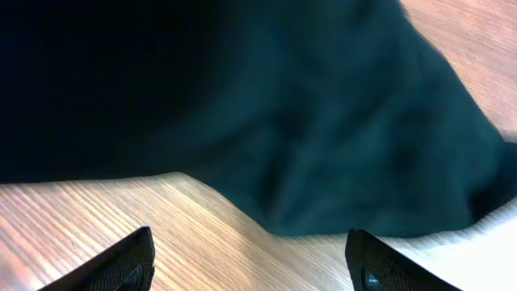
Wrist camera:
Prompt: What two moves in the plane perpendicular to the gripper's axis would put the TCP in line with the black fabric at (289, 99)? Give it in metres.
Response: right 0.024 / up 0.021

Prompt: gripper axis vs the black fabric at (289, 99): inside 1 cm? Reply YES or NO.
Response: NO.

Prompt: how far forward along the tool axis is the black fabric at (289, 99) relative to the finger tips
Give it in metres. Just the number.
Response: 0.118

